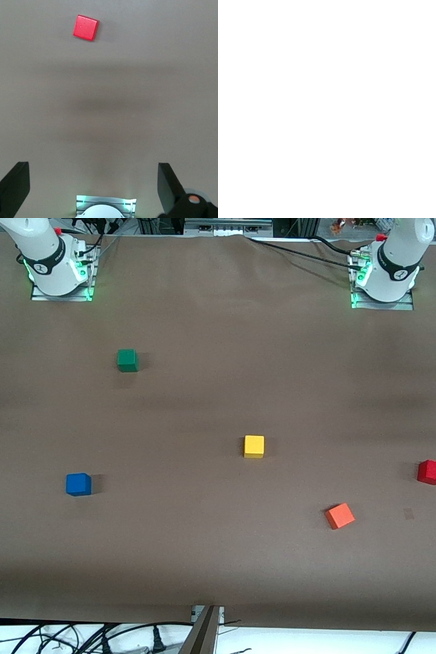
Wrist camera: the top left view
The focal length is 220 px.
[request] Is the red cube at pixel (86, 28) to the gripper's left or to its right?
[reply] For the red cube at pixel (86, 28), it's left.
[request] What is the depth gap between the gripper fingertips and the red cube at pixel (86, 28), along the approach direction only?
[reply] 375 millimeters.
